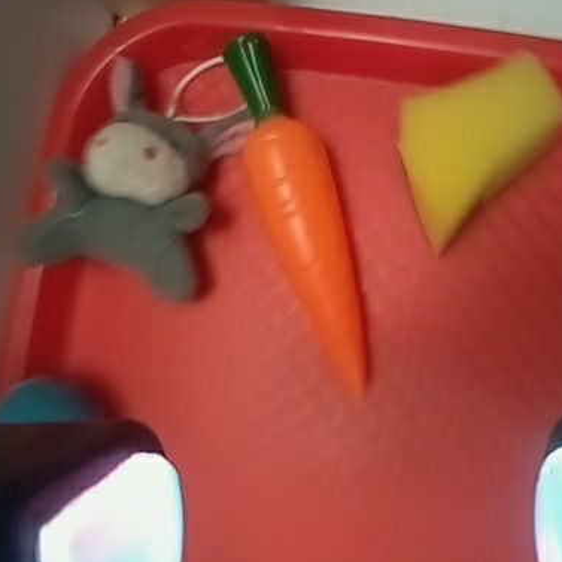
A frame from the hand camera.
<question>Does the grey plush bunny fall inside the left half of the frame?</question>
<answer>Yes.</answer>
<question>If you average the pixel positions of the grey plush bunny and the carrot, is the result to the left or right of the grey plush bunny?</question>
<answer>Right.</answer>
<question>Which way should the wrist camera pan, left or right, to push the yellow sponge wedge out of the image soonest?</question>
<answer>Left.</answer>
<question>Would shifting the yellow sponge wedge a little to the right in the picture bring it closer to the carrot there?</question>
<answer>No.</answer>
